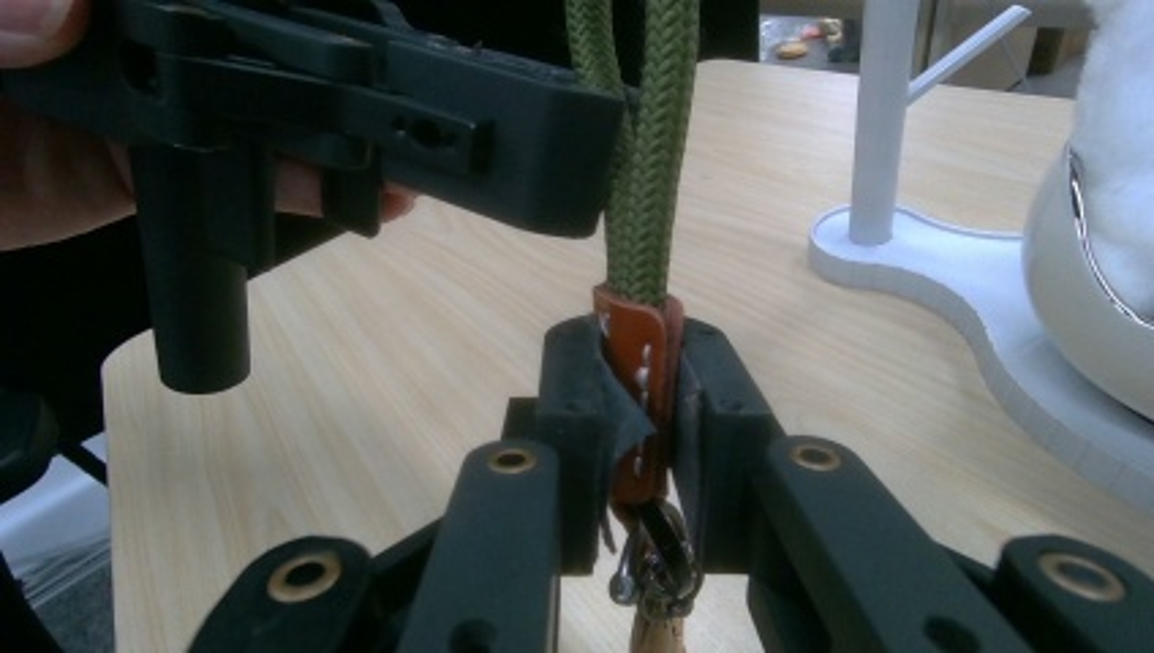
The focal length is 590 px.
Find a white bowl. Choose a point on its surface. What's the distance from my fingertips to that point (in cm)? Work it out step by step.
Where the fingertips would meet: at (622, 360), depth ≈ 11.2 cm
White bowl: at (1100, 333), depth ≈ 16.7 cm
Ahead = object depth − fingertip depth = 16.7 − 11.2 = 5.5 cm
Right of the fingertips ≈ 14.0 cm
Down from the fingertips ≈ -0.5 cm
Straight-line distance = √(ahead² + right² + down²) = √(5.5² + 14.0² + (-0.5)²) = 15.0 cm
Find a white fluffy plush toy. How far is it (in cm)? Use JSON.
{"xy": [1111, 142], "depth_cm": 17.1}
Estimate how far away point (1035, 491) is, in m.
0.195
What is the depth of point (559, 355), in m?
0.087
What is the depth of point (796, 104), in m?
0.482
